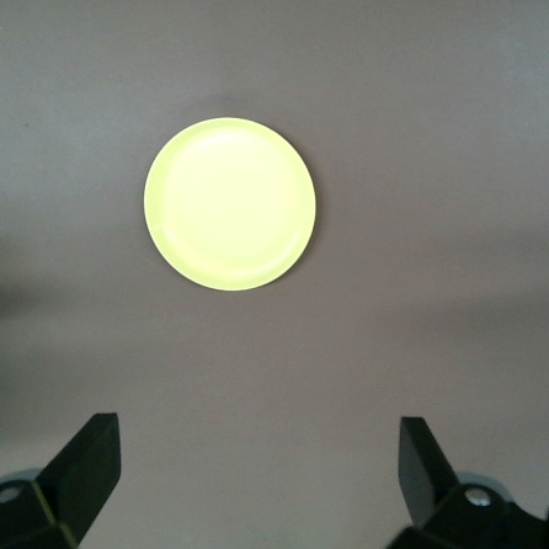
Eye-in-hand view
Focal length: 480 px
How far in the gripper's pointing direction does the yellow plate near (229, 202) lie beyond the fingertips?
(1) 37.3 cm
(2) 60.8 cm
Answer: 1
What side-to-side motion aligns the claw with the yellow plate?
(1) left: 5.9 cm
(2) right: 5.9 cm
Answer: 1
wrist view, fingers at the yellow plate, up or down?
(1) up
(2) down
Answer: 1
